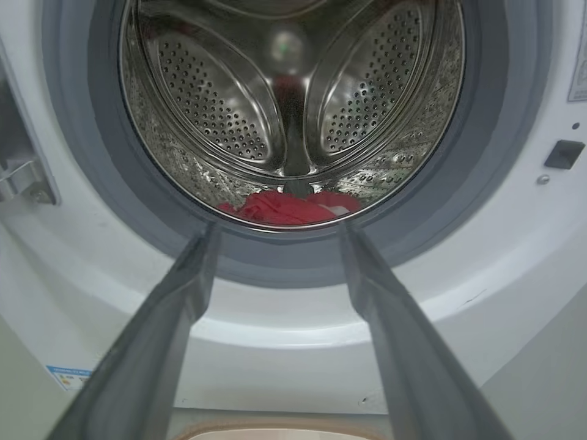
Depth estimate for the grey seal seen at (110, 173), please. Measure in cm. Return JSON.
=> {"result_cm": 23.0}
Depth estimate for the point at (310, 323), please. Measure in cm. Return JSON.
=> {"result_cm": 34.9}
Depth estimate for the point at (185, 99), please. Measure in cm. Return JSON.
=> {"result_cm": 58.0}
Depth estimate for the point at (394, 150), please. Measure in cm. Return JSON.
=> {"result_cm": 57.4}
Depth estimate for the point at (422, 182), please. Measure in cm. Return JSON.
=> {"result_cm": 29.6}
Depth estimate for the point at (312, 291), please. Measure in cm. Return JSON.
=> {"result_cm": 32.1}
